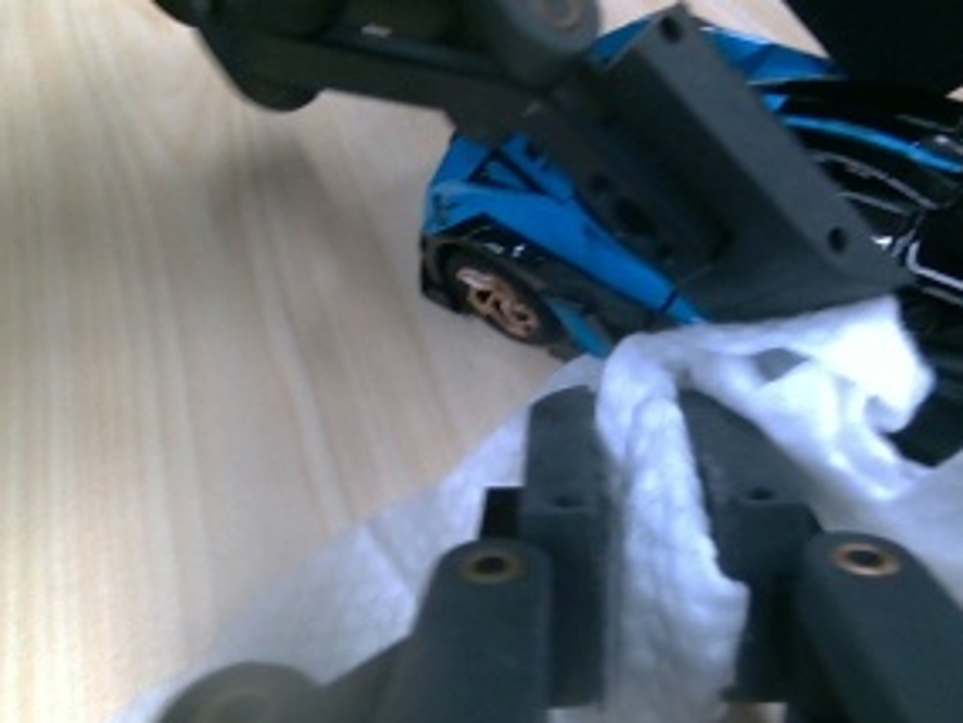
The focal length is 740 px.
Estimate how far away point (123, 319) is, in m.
0.157
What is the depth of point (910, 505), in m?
0.077
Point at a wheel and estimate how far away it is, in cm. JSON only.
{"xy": [484, 285], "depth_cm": 12.5}
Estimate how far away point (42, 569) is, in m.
0.128
